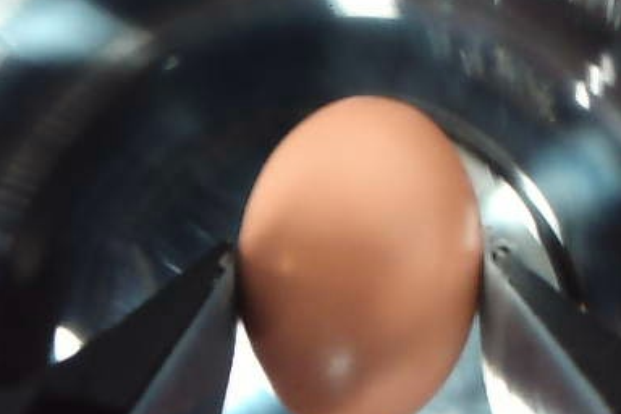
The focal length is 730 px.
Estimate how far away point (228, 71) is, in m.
0.18
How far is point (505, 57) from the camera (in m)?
0.17
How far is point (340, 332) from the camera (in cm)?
10.9
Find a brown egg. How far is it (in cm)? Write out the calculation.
Location: (361, 233)
Edge pixels: (240, 266), (479, 266)
Apparent size = 479 - 240 = 239 px
True size ~ 3.9 cm
Depth = focal length * true size / apparent size = 730 * 3.9 / 239 = 11.9 cm
